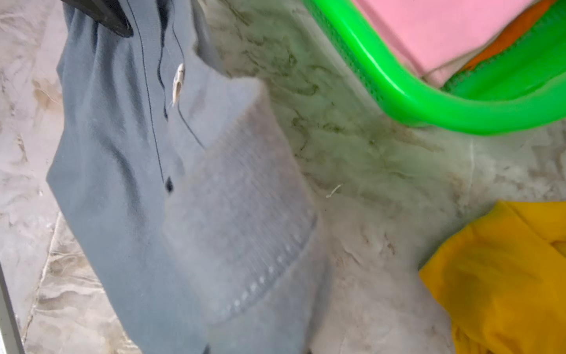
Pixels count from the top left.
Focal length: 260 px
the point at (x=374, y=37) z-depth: 15.3 cm
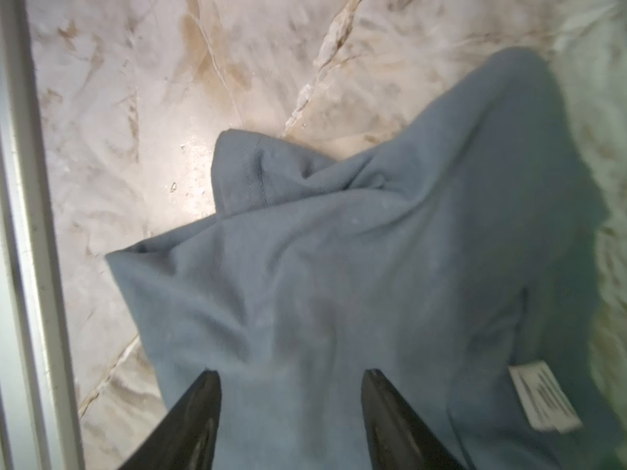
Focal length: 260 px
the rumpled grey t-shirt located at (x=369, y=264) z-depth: 14.1 cm
